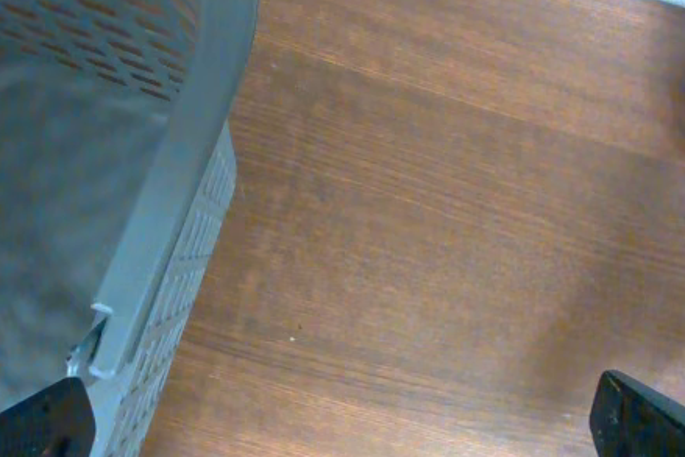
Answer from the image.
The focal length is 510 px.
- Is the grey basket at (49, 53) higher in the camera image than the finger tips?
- yes
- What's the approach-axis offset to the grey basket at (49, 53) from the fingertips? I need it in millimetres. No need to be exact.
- 340mm
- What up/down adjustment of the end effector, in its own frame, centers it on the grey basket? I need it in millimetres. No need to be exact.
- 19mm up
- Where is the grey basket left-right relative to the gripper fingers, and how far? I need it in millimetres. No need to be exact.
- 233mm left
